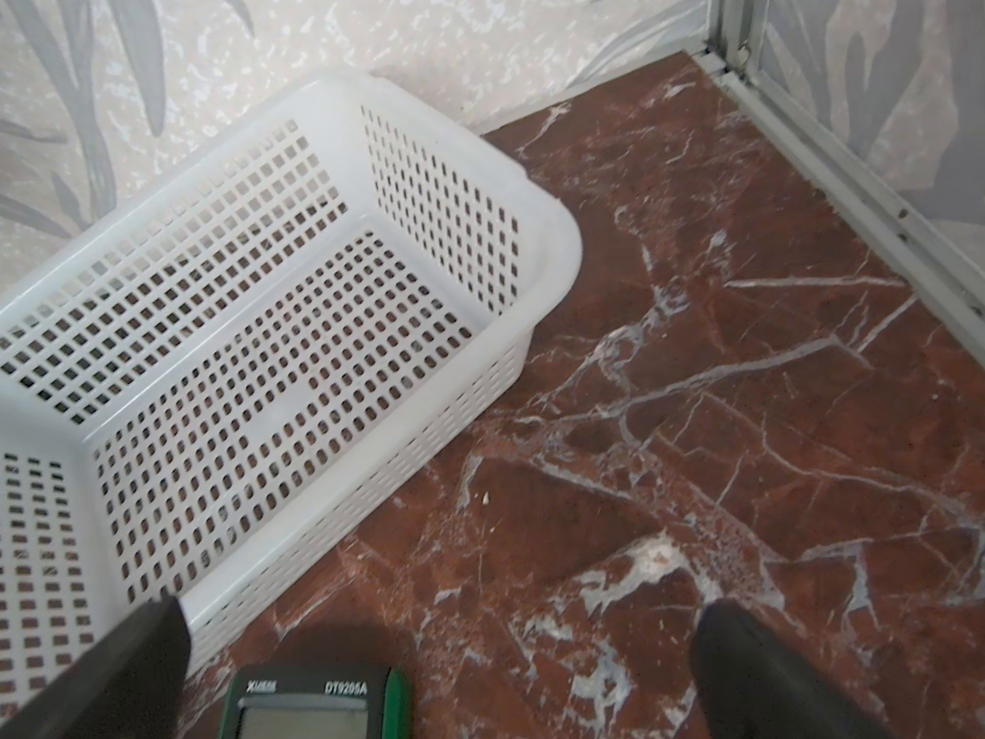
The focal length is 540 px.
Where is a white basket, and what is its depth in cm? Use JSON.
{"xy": [172, 418], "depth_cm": 38.3}
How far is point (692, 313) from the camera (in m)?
0.316
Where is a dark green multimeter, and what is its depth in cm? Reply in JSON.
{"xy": [317, 723], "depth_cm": 23.9}
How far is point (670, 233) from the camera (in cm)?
35.0
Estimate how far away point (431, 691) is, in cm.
25.6
